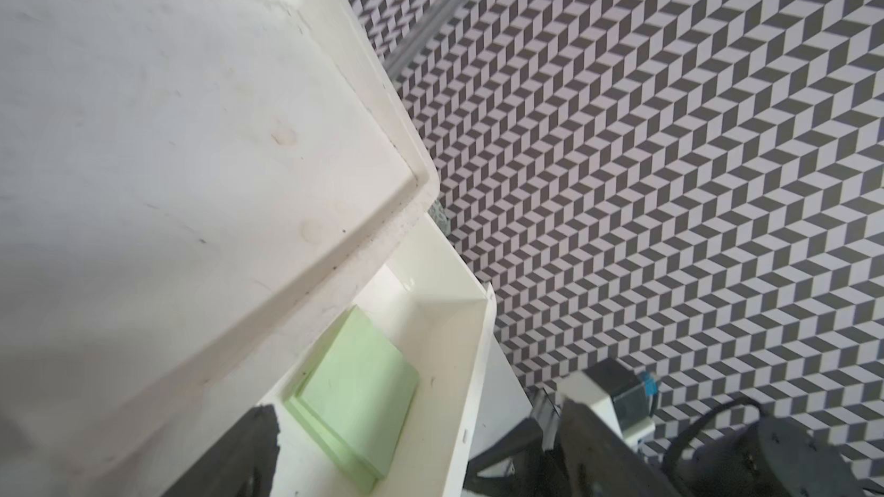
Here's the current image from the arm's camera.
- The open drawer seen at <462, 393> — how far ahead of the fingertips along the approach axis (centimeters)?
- The gripper's remaining advance to be level with the open drawer seen at <462, 393> is 9.9 cm.
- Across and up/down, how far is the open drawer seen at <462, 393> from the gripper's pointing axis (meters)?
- The alignment correction needed for the open drawer seen at <462, 393> in the gripper frame is 0.041 m right and 0.124 m down.
